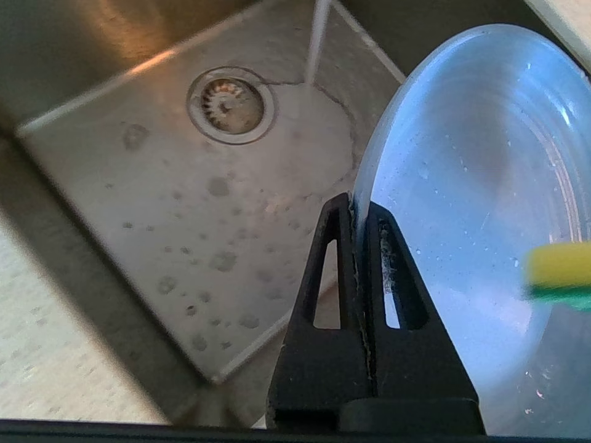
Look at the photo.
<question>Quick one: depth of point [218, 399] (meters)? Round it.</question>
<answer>around 0.43 meters</answer>
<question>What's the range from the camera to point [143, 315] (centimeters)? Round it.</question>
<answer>around 43 centimeters</answer>
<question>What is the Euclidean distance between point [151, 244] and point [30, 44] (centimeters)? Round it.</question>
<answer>around 23 centimeters</answer>
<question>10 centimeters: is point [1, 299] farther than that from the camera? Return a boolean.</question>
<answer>true</answer>
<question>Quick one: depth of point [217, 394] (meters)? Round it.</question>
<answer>around 0.43 meters</answer>
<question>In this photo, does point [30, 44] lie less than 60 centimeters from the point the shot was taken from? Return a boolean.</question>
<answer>true</answer>
